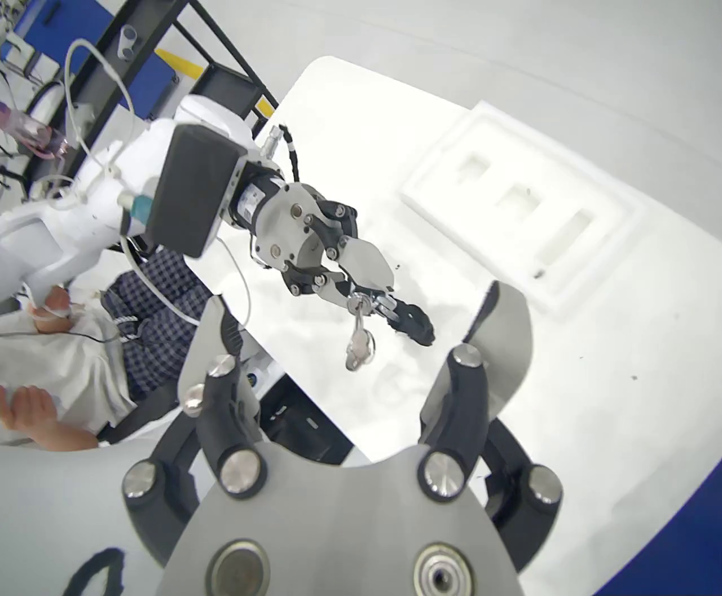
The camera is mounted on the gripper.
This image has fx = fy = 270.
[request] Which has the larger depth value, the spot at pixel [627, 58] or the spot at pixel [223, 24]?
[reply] spot at pixel [223, 24]
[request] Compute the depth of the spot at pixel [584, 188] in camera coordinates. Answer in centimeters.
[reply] 37.9
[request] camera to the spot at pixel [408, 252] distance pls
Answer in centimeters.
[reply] 48.3
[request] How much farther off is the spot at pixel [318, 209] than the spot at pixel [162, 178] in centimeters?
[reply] 8.0
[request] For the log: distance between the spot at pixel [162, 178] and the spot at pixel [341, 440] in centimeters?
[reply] 87.9
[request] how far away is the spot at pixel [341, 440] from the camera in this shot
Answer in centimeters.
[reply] 83.1
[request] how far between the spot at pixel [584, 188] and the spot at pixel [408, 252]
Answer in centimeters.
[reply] 28.0
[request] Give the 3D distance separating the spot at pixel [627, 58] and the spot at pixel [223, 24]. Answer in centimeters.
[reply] 224.0
